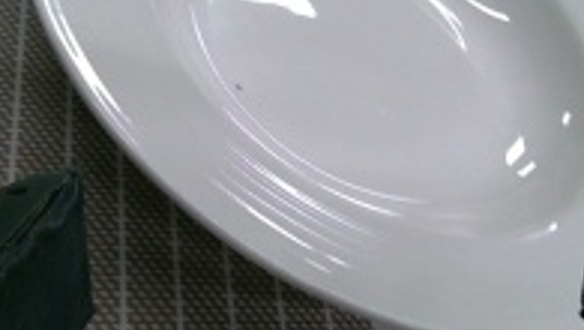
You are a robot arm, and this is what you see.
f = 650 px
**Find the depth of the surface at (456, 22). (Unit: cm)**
23.6 cm

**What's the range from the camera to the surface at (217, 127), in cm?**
14.4 cm

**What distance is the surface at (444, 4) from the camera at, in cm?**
23.8 cm

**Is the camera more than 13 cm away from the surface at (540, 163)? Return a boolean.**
true

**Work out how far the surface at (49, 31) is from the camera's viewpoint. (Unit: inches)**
5.2 in

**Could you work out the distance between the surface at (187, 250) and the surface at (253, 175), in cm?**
3.2 cm

